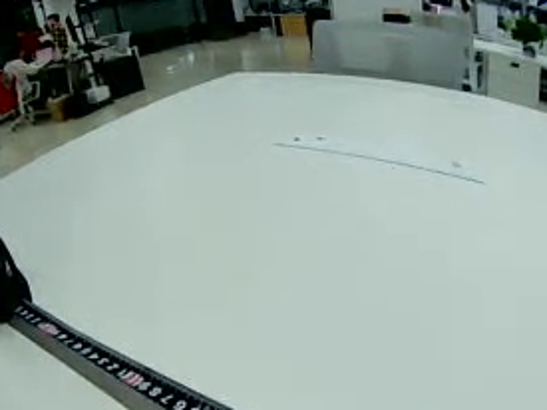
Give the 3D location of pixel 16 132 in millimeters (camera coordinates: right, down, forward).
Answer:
(-2831, -991, 4159)

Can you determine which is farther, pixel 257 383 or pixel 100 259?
pixel 100 259

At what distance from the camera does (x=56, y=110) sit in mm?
4194

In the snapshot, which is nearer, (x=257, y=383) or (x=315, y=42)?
(x=257, y=383)

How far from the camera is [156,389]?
22.6 centimetres

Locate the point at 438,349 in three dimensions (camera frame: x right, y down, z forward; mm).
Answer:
(117, 89, 260)

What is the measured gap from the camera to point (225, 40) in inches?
258.06

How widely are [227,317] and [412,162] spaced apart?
1.209ft

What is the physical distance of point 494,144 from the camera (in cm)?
63.3

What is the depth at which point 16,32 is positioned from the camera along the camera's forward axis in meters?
5.230

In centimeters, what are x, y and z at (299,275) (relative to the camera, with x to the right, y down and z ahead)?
(2.1, 5.6, 33.7)

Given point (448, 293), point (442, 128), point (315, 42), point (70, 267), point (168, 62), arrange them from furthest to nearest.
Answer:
point (168, 62) > point (315, 42) > point (442, 128) > point (70, 267) > point (448, 293)

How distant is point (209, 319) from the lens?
0.966ft

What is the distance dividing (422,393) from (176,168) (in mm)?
443

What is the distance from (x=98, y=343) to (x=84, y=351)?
1.2cm

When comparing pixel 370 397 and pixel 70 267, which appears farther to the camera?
pixel 70 267

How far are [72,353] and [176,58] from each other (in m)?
5.966

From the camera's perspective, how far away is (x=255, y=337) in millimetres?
277

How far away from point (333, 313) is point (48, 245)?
31.5cm

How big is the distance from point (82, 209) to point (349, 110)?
52.5cm

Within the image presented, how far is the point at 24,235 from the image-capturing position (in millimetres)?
441

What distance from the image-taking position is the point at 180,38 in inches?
252.09

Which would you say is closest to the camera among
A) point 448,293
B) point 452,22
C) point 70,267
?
point 448,293
